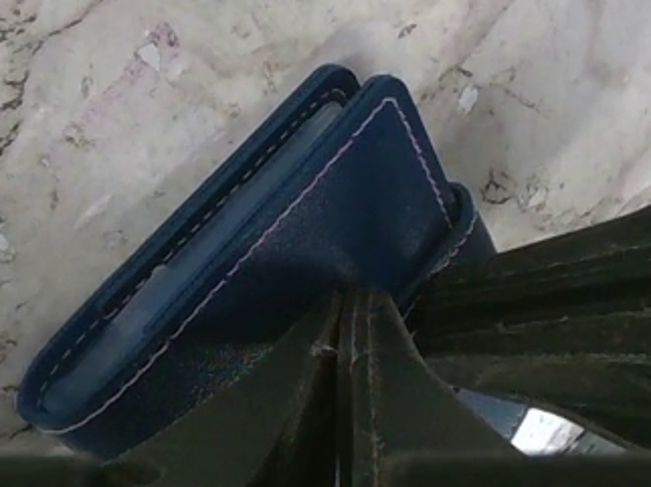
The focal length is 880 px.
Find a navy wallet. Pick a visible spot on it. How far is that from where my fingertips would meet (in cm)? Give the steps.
Where the fingertips would meet: pixel (343, 308), depth ≈ 14.9 cm
Navy wallet: pixel (326, 213), depth ≈ 14.3 cm
Forward = object depth - fingertip depth = 14.3 - 14.9 = -0.6 cm
Right of the fingertips ≈ -0.2 cm
Down from the fingertips ≈ -1.6 cm
Total distance = √(forward² + right² + down²) = √((-0.6)² + (-0.2)² + (-1.6)²) = 1.7 cm
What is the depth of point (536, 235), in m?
0.224
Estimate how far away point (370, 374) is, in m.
0.102
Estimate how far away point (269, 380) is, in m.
0.100
